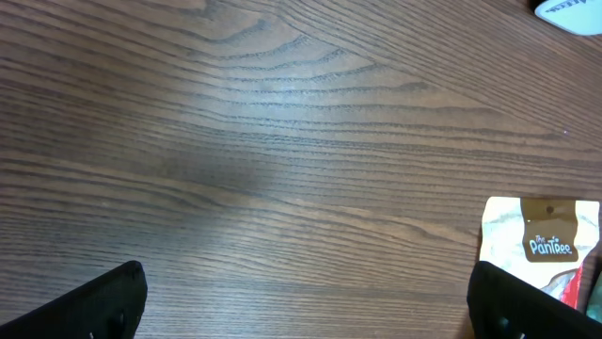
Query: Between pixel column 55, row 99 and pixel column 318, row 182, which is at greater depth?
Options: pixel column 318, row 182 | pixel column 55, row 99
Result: pixel column 318, row 182
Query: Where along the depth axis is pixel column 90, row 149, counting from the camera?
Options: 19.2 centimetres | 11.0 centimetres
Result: 19.2 centimetres
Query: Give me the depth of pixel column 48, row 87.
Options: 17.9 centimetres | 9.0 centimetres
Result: 17.9 centimetres
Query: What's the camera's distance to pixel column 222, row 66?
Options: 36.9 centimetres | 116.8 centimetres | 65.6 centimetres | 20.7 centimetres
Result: 20.7 centimetres
